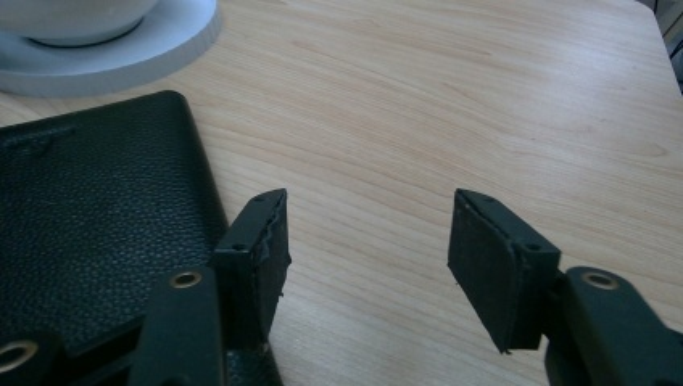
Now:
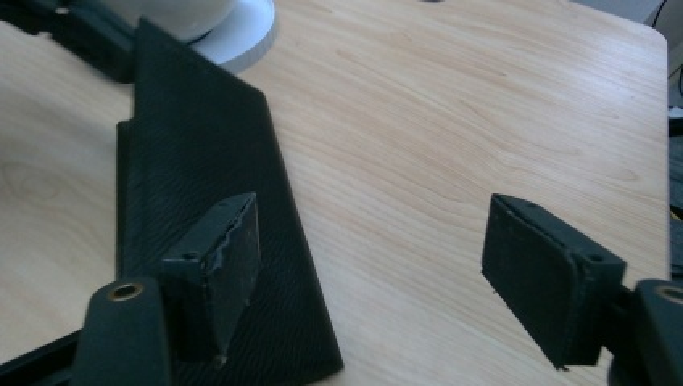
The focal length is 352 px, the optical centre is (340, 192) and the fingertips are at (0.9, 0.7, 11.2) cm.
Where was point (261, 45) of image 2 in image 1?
[201, 41]
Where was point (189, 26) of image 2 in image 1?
[101, 23]
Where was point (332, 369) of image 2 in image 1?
out of view
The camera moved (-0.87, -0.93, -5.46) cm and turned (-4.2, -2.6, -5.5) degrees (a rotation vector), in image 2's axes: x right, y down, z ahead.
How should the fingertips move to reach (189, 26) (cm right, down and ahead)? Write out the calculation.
In image 1: (101, 23)
Lens distortion: small
Corrected for the turn = (101, 23) rotated by (4.2, 2.6, 5.5) degrees = (133, -27)
Parallax in x = 133 - 189 = -56 px
Pixels from centre = 133 - 340 = -207 px
Depth = (focal length * move right - pixels from centre * move ahead) / parallax = (352 * (-0.87) - (-207) * (-5.46)) / (-56) = (-306.24 - 1130.22) / (-56) = -1436.46 / (-56) = 25.7 cm
Right of the camera ~ -11.2 cm
Down from the camera ~ -12.3 cm
From the fingertips = (right, down, depth) - fingertips = (-11.2, -12.3, 25.7) - (0.9, 0.7, 11.2) = (-12.1, -13.0, 14.5) cm
If I closed now, would that point be between the fingertips? no
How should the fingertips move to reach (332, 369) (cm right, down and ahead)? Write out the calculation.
In image 1: out of view, so can't triangulate
Estimated depth ~ 16.5 cm
Right of the camera = (x - centre x) * depth / focal length = (332 - 340) * 16.5 / 352 = -0.4 cm
Down from the camera = (y - centre y) * depth / focal length = (369 - 192) * 16.5 / 352 = 8.3 cm
From the fingertips = (right, down, depth) - fingertips = (-0.4, 8.3, 16.5) - (0.9, 0.7, 11.2) = (-1.3, 7.6, 5.3) cm
If I closed now, would that point be between the fingertips? no
